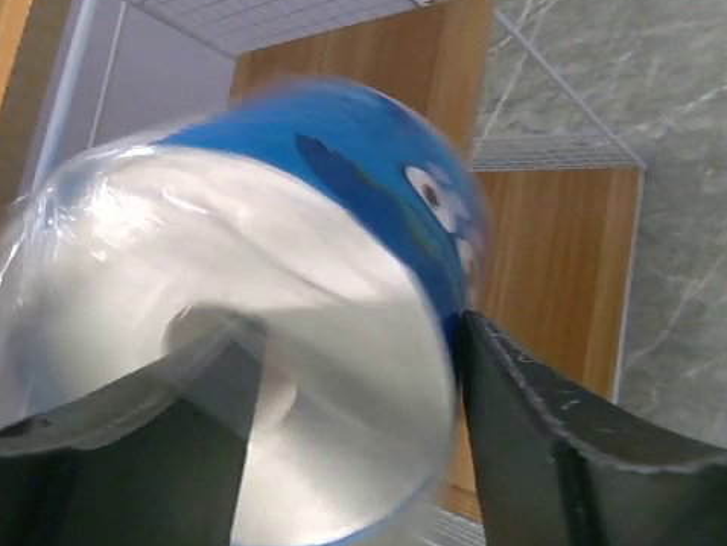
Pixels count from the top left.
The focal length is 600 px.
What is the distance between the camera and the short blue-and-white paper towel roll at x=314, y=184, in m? 0.124 metres or so.
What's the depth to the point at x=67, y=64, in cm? The camera is 14.4 centimetres from the point at x=67, y=64.
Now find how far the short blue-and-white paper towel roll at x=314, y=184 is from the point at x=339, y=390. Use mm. That's roughly 44 millimetres.
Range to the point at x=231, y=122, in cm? Its depth is about 13.8 centimetres.
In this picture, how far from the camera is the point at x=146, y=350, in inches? It's roughly 5.0 inches from the lens.
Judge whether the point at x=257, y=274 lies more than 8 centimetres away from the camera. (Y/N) Y
